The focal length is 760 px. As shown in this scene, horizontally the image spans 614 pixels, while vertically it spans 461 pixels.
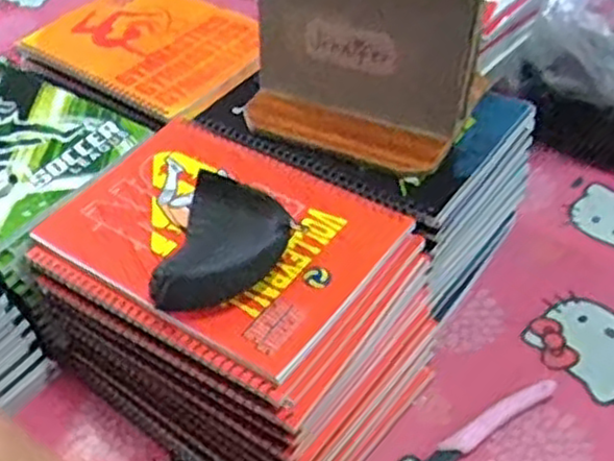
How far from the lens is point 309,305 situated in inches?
17.17

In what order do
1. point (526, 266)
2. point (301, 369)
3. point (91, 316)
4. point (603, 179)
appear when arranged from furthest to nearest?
1. point (603, 179)
2. point (526, 266)
3. point (91, 316)
4. point (301, 369)

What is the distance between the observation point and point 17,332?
1.584ft

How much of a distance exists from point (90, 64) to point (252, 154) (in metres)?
0.19

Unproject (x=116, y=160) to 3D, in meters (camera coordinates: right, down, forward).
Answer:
(-0.137, -0.050, 0.530)

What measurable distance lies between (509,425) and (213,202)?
0.24 meters

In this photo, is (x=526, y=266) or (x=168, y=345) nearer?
(x=168, y=345)

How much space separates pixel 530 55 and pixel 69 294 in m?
0.47

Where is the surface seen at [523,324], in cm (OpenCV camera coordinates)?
(15.6, 6.9, 57.6)

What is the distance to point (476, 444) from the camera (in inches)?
19.54

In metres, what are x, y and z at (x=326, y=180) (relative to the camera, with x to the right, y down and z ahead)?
(0.012, -0.033, 0.508)

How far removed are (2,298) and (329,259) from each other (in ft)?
0.70

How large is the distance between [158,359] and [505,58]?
466 millimetres

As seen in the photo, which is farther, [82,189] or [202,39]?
[202,39]

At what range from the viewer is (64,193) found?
504 millimetres

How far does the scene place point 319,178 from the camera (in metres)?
0.51

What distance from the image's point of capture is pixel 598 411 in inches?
20.35

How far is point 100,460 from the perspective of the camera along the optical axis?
48.6cm

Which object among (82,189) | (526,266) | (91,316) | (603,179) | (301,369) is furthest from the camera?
(603,179)

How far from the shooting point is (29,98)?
23.17 inches

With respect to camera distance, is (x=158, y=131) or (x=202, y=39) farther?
(x=202, y=39)

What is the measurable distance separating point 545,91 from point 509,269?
20.8 centimetres

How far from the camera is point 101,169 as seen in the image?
0.52 metres
